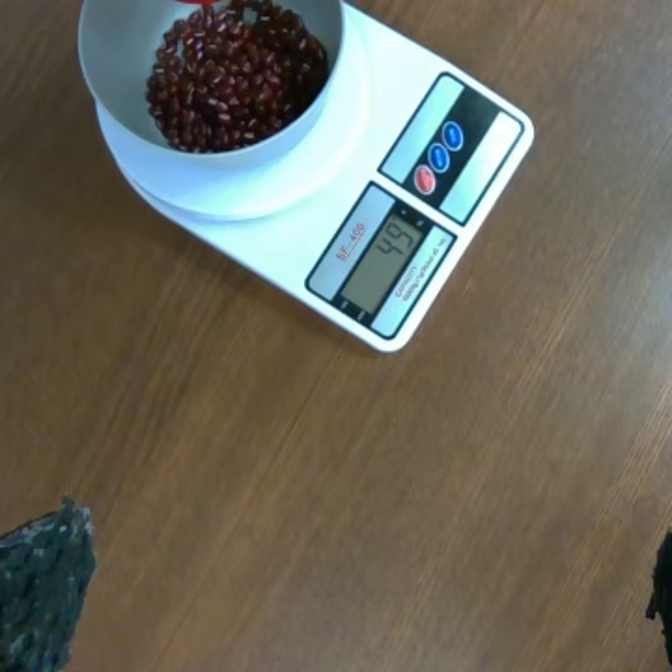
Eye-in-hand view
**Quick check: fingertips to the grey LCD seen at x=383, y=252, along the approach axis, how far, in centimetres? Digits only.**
24.0

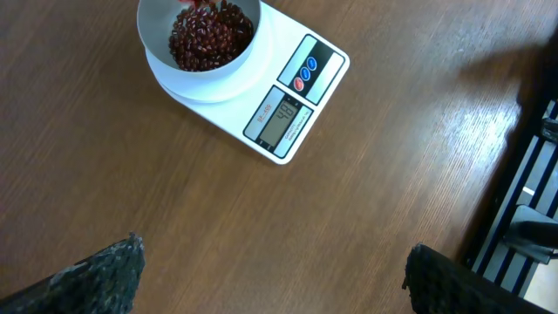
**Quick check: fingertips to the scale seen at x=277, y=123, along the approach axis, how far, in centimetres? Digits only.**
23.7

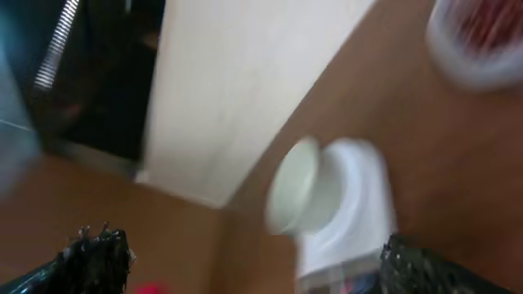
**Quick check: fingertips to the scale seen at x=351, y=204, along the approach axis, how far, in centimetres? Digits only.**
16.2

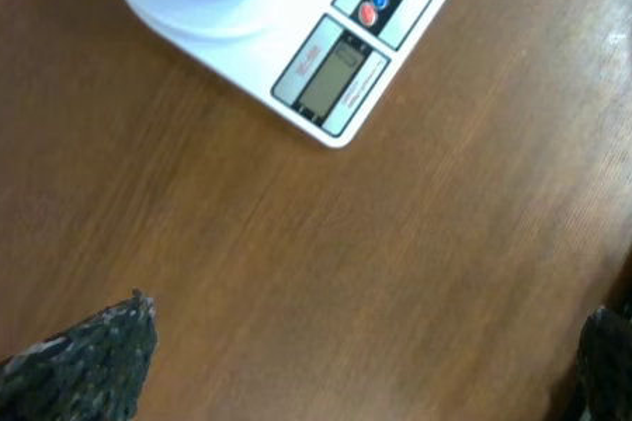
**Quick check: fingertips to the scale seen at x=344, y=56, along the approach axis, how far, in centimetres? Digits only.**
24.3

